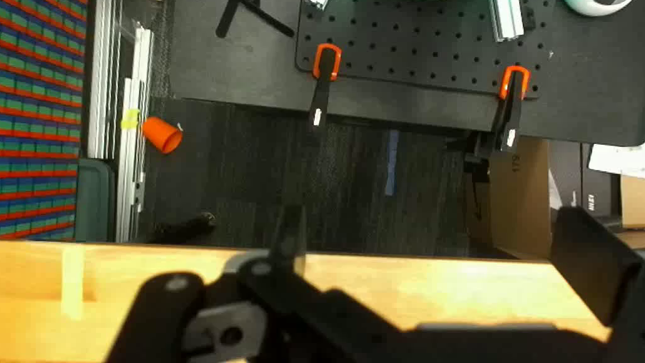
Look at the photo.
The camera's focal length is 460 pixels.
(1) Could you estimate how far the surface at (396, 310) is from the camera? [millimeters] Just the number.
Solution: 600
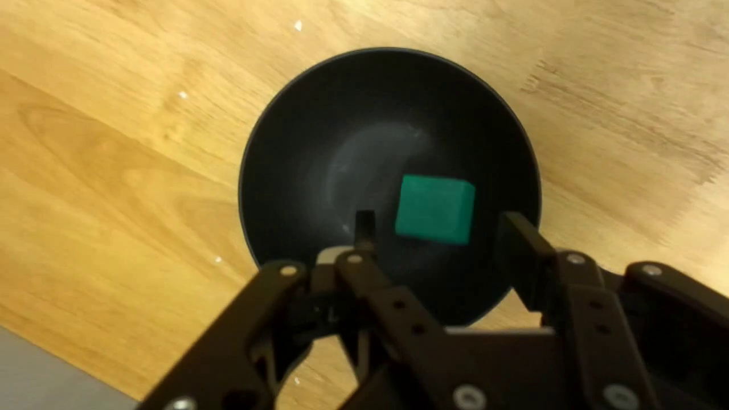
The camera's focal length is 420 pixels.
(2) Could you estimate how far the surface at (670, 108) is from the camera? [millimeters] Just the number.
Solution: 262
